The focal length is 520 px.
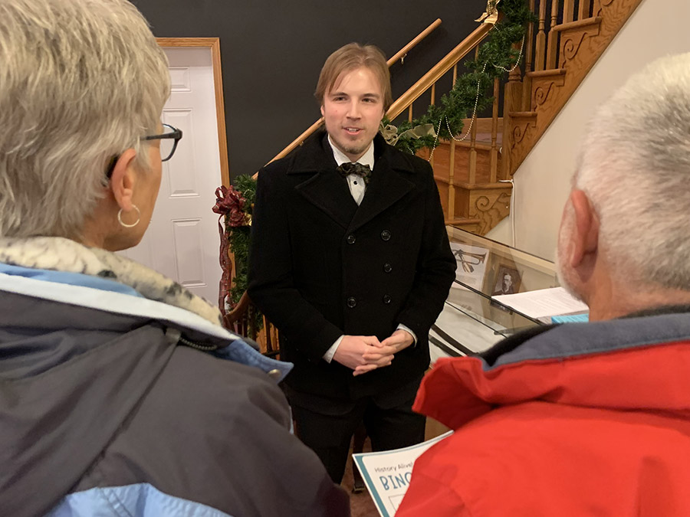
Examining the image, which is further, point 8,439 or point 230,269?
point 230,269

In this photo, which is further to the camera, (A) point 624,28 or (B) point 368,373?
(A) point 624,28

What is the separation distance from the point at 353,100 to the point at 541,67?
2.34 metres

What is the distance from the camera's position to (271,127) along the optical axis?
4.47 metres

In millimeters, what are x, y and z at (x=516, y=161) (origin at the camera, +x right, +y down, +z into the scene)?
(1171, -660, 3553)

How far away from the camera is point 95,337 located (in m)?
0.56

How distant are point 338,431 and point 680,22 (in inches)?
90.1

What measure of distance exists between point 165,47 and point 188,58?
197 millimetres

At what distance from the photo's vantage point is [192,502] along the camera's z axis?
524 mm

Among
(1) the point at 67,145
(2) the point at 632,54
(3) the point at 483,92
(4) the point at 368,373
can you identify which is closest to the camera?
(1) the point at 67,145

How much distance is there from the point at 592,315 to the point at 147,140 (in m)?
0.61

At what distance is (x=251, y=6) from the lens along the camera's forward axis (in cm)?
419

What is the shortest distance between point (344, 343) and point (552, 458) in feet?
3.17

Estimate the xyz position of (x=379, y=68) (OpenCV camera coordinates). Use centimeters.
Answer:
(11, -58, 160)

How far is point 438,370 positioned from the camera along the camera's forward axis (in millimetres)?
696

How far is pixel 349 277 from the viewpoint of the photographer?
1515 mm

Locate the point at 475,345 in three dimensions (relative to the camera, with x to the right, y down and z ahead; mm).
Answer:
(456, 303, 1815)

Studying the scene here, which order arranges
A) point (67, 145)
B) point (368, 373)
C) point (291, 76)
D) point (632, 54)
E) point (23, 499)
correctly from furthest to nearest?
point (291, 76)
point (632, 54)
point (368, 373)
point (67, 145)
point (23, 499)

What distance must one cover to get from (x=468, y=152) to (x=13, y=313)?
147 inches

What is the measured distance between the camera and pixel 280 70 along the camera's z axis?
172 inches

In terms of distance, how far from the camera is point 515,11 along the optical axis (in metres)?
3.34

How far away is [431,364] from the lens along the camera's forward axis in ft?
6.44

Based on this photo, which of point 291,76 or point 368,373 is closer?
point 368,373
